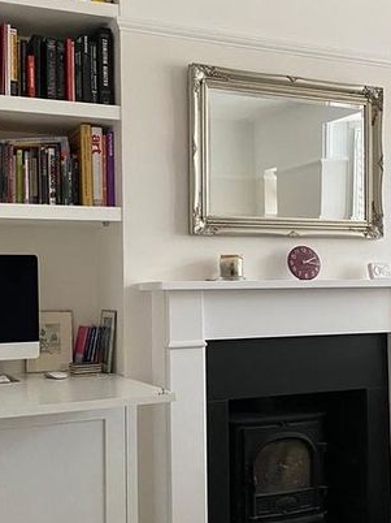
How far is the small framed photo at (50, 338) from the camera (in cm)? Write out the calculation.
Endpoints: (50, 310), (50, 372)
Real size: about 25.3 cm
Size in pixels = 372 - 310 = 62 px
Focal length: about 750 px
Distance = focal length * real size / size in pixels = 750 * 25.3 / 62 = 306.0 cm
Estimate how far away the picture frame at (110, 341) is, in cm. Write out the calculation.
Endpoints: (108, 309), (108, 373)
Real size: about 25.7 cm
Size in pixels = 373 - 309 = 64 px
Distance = focal length * real size / size in pixels = 750 * 25.7 / 64 = 301.2 cm
